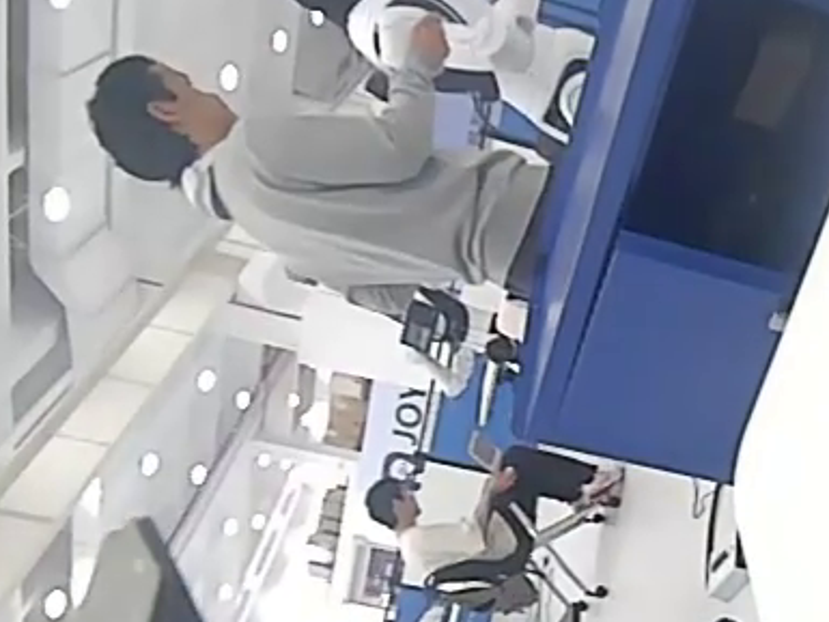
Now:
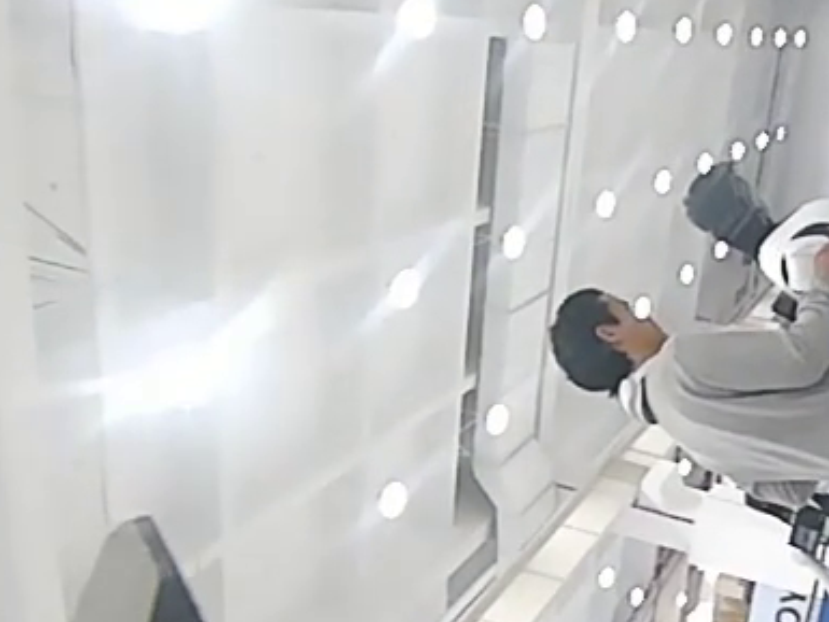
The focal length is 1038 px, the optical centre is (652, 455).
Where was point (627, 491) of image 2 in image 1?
[223, 286]
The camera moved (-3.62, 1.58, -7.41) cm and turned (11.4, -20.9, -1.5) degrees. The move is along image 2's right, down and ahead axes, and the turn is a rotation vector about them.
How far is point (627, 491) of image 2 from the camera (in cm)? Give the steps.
Match in image 1: (223, 286)
Lens distortion: too large to triangulate
Depth by eye ≈ 631.0 cm
